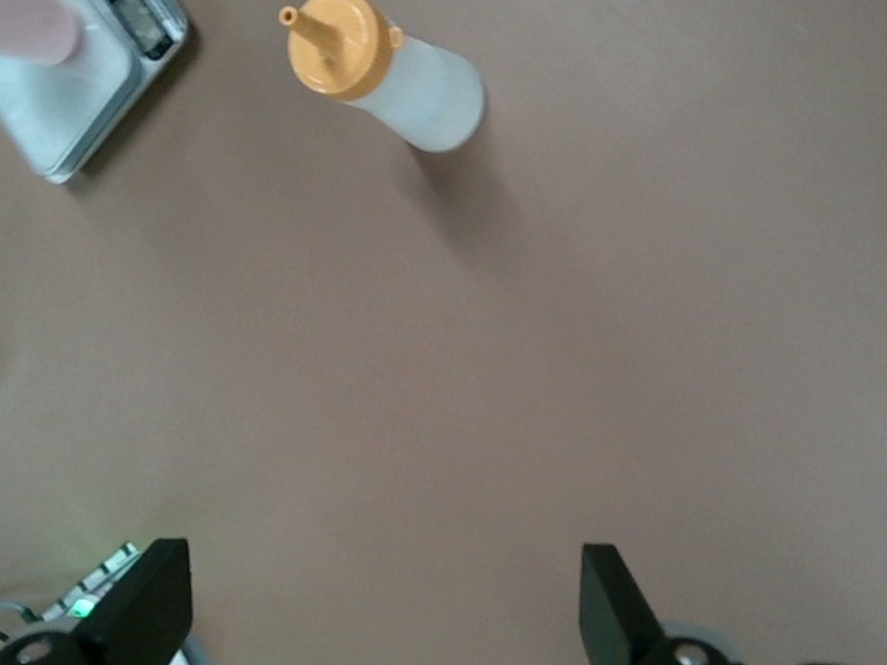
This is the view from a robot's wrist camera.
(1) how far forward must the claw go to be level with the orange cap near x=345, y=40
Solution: 19.6 cm.
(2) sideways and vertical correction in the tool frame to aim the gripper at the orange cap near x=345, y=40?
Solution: 3.3 cm to the left; 17.8 cm up.
